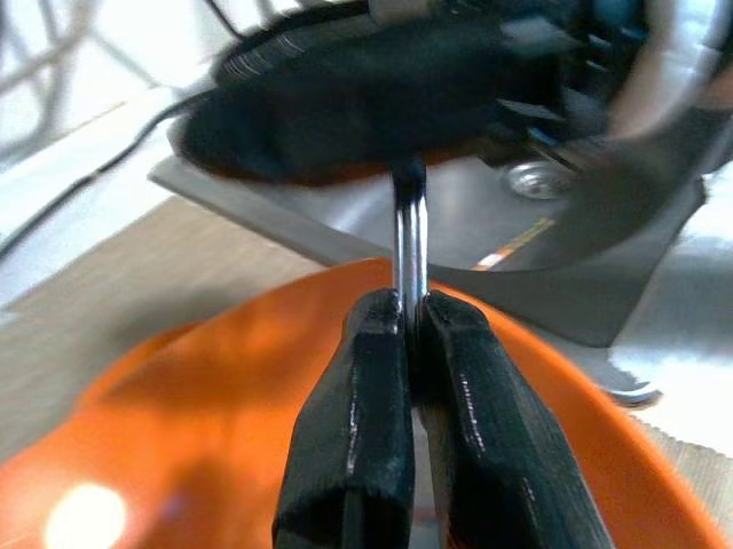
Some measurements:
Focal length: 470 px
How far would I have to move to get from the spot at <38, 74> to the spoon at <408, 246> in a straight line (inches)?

17 in

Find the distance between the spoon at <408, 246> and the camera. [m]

0.10 m

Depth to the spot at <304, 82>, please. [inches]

3 in

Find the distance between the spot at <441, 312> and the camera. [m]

0.09 m

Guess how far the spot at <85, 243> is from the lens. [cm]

36 cm

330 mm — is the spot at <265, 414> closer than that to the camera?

yes

